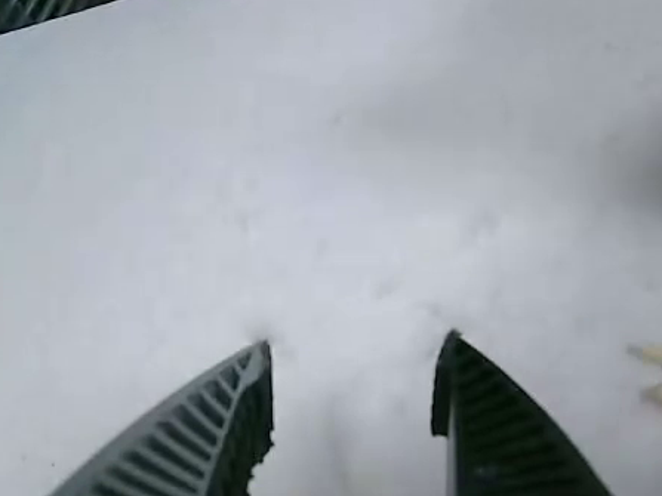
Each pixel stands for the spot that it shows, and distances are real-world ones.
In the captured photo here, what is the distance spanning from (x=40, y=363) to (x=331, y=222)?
0.418ft

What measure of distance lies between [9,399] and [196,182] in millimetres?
113

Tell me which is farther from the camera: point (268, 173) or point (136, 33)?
point (136, 33)

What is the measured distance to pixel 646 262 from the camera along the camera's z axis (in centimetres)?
19.8

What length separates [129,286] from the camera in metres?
0.269

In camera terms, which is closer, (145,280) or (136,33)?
(145,280)

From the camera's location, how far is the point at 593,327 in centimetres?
19.2

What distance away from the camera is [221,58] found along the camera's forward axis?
0.340 meters

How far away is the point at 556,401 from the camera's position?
18.5 centimetres

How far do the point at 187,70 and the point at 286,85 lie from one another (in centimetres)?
6.8

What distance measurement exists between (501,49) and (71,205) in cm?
20.6

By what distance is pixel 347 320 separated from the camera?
0.732 feet

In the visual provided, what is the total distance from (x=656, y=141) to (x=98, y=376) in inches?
8.27

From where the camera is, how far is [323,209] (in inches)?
10.06

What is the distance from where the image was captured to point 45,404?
0.250 meters

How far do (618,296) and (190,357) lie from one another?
0.462ft

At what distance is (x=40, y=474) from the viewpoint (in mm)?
232

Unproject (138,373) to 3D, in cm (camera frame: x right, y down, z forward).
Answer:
(-7.0, 4.6, 24.2)

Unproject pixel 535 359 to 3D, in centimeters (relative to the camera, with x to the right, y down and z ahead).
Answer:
(5.8, 3.1, 19.3)

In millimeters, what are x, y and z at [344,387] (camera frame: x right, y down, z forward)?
(4, 43, 210)

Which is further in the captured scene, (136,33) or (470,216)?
(136,33)
